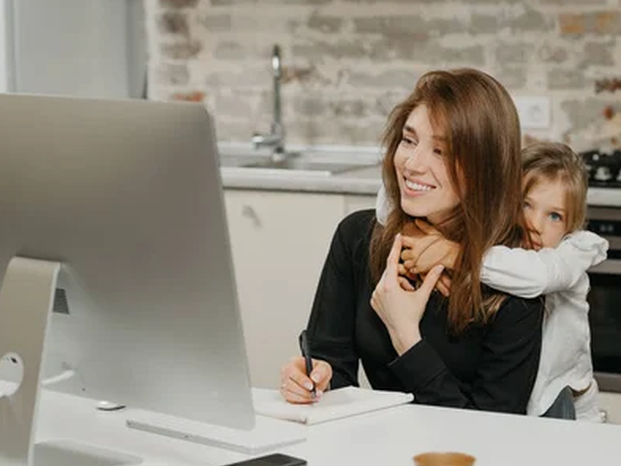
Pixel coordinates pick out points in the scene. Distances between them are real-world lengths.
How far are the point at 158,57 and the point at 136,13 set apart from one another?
167 millimetres

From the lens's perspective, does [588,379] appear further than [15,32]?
No

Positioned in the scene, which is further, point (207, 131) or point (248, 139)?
point (248, 139)

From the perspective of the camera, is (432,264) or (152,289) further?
(432,264)

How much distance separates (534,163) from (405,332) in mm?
496

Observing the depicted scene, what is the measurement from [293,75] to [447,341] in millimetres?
2289

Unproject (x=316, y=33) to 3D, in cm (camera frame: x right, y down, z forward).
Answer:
(2, -62, 470)

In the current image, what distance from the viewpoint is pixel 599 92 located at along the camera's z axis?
4329mm

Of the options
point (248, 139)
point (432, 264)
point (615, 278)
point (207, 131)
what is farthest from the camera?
point (248, 139)

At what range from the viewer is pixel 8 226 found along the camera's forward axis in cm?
213

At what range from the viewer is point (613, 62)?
431cm

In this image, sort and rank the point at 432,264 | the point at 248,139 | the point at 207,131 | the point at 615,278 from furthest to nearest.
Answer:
the point at 248,139, the point at 615,278, the point at 432,264, the point at 207,131

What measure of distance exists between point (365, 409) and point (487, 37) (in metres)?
2.31

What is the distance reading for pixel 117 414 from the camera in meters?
2.44

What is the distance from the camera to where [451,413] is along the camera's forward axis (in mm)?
2376

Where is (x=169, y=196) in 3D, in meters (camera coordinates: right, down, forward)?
(-0.18, -0.05, 1.94)

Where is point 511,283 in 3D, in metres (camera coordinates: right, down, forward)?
(0.33, 0.08, 2.51)

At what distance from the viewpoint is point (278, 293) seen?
4.19 m

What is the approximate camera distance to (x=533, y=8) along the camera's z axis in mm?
4396

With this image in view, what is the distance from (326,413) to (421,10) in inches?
95.9

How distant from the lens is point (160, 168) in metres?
1.93

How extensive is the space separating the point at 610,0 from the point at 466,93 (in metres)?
1.91

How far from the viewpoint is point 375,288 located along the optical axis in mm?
2683
